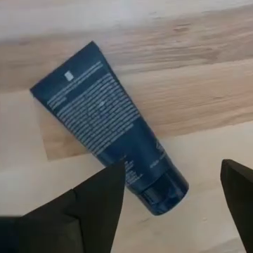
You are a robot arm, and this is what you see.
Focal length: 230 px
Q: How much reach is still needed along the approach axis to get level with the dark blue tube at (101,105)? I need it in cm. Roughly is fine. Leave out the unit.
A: 2
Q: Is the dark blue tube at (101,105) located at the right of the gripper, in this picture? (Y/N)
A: N
